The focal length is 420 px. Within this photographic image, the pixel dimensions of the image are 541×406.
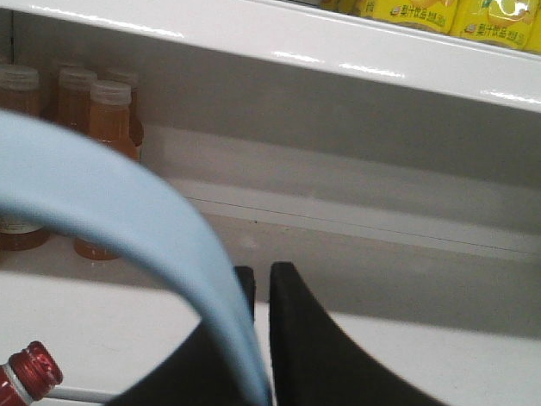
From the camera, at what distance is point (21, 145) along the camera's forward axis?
0.209ft

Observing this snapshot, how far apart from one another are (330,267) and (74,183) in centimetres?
52.2

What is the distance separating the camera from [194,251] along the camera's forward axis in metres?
0.073

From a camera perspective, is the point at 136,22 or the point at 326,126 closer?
the point at 136,22

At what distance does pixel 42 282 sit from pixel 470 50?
41.0 cm

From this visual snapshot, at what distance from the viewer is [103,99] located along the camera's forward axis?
0.432 meters

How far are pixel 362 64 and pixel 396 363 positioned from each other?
31.6 centimetres

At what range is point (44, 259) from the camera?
17.38 inches

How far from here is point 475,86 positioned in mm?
260

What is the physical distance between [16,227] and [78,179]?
435 mm

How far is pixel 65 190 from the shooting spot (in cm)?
6.3

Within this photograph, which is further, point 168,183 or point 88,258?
point 168,183

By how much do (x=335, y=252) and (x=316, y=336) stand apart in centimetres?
52.9

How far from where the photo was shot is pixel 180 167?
24.26 inches

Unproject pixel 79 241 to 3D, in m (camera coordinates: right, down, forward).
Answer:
(-0.211, 0.043, 0.470)

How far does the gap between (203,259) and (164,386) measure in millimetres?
20

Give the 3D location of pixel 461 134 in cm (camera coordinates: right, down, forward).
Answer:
(27.0, -9.7, 61.0)

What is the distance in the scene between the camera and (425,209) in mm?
665

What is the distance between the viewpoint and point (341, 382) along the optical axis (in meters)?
0.066

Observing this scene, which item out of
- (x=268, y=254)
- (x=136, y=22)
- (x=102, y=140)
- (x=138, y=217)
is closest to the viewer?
(x=138, y=217)

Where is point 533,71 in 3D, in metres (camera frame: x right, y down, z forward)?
(0.160, -0.080, 0.261)

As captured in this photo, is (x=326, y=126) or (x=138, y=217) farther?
(x=326, y=126)

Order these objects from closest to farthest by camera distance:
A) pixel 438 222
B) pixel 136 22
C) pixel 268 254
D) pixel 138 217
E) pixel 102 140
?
pixel 138 217, pixel 136 22, pixel 102 140, pixel 268 254, pixel 438 222
